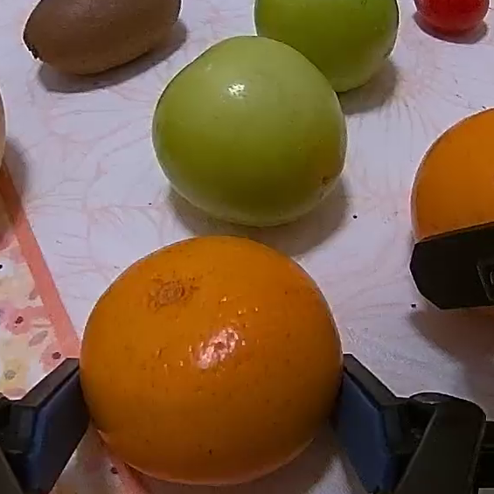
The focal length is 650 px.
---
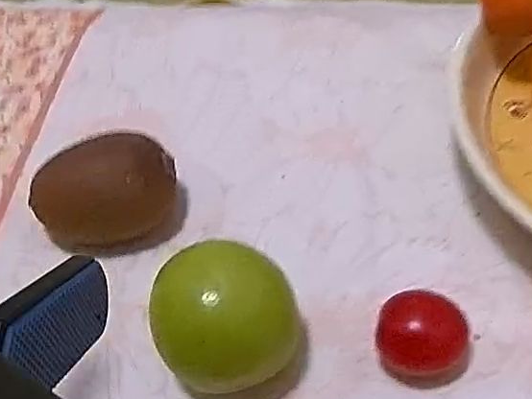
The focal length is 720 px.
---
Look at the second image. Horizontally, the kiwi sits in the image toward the left.
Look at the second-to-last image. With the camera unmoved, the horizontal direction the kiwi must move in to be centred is right.
